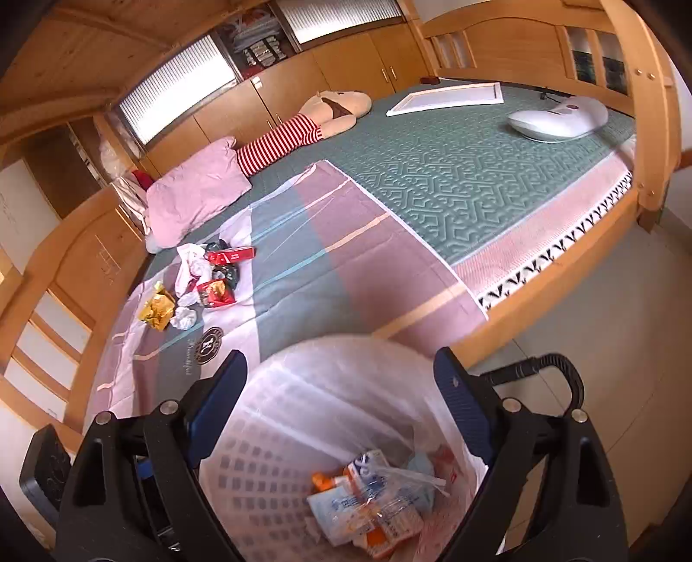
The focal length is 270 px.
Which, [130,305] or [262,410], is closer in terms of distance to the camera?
[262,410]

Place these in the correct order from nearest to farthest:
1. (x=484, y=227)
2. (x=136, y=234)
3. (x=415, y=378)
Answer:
(x=415, y=378)
(x=484, y=227)
(x=136, y=234)

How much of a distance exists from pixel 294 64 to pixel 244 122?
45.3 centimetres

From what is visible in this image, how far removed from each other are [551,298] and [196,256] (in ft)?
2.423

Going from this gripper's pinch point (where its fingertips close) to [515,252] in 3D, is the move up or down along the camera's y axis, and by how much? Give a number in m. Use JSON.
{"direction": "up", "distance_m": 0.075}

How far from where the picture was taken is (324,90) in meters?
1.268

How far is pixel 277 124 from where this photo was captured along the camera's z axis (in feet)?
4.374

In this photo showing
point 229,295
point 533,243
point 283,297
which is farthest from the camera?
point 229,295

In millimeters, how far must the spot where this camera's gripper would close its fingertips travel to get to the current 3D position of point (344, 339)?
97

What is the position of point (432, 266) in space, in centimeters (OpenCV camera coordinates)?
(12.0, -1.9, 34.3)

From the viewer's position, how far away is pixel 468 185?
0.435 m

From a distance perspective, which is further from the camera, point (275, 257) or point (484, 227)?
point (275, 257)

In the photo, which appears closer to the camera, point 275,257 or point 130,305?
point 275,257

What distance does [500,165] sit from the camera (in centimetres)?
43.6

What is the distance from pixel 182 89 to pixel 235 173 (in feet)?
2.781

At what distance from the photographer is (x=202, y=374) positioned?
1.263 feet

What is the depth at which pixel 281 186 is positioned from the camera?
32.27 inches

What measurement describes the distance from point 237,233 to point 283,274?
0.325 m

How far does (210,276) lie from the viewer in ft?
1.692

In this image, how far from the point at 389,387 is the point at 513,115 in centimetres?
65.6

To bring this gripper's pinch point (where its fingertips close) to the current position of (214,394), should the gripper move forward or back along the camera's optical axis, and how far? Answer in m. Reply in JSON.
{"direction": "back", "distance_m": 0.053}

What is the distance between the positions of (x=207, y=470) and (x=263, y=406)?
10.2 cm

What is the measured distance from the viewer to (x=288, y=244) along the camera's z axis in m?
0.538

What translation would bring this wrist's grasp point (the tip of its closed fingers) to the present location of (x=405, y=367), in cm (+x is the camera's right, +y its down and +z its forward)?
(4.6, 2.9, 6.0)

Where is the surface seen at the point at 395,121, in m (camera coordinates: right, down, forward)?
(0.203, -0.621, 0.889)

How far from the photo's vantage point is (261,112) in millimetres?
1261

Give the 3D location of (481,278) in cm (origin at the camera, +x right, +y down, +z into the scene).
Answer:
(17.5, -0.4, 30.5)
